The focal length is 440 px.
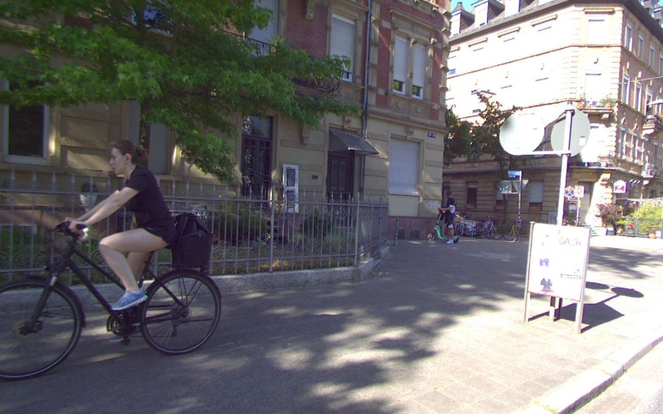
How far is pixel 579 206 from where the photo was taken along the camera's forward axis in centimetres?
2980

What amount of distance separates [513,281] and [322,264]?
376cm

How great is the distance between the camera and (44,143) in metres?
9.76

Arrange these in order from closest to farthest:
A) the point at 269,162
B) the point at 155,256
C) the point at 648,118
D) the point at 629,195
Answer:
the point at 155,256 → the point at 269,162 → the point at 629,195 → the point at 648,118

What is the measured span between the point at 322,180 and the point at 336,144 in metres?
1.19

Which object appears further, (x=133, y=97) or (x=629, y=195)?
(x=629, y=195)

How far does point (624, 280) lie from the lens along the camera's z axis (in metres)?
9.22

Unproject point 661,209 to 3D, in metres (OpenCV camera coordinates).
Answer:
(21.08, 0.17, 27.70)

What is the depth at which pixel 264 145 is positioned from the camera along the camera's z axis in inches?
510

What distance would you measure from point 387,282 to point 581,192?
23.5 metres

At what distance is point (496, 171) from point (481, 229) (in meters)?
15.0

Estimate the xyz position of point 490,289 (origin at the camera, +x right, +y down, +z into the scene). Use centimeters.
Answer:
(271, 135, 739)

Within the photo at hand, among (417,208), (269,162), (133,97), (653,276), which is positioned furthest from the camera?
(417,208)

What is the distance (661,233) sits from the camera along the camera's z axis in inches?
1090

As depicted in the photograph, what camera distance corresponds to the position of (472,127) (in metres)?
23.4

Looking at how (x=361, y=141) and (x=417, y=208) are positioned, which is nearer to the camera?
(x=361, y=141)

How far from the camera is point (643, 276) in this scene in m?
10.1

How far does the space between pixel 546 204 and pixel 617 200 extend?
14.6 feet

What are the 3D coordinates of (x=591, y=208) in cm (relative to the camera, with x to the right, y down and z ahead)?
(1821, 13, 3046)

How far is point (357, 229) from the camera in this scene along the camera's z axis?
7.32 meters

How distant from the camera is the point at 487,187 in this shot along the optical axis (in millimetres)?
35038

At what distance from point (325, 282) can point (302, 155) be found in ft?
24.0

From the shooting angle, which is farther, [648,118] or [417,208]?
[648,118]
